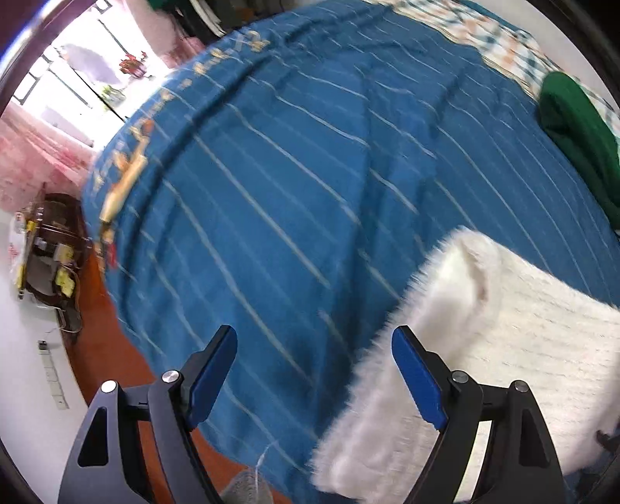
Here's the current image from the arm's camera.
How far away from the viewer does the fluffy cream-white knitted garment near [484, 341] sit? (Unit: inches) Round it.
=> Somewhere near 6 inches.
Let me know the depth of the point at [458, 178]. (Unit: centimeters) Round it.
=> I'd say 20 centimeters.
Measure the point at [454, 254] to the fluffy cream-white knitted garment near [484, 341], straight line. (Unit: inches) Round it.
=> That's roughly 3 inches.
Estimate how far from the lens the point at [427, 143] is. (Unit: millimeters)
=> That's 210 millimeters.
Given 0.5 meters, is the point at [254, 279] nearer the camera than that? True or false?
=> True
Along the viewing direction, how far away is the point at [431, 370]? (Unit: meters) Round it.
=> The camera is 0.07 meters from the point at [431, 370].
